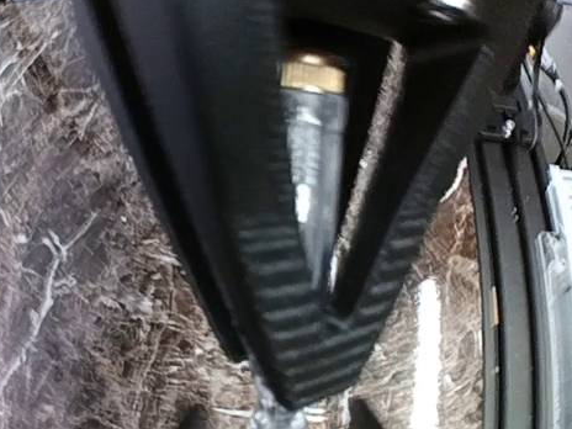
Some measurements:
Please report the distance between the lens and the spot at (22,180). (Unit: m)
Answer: 0.349
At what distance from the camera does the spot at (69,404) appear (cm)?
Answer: 25.4
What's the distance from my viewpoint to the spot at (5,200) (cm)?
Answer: 33.8
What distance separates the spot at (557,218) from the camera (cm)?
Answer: 31.7
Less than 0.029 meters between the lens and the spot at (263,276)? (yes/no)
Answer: No.
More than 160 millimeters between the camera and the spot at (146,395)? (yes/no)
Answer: Yes.
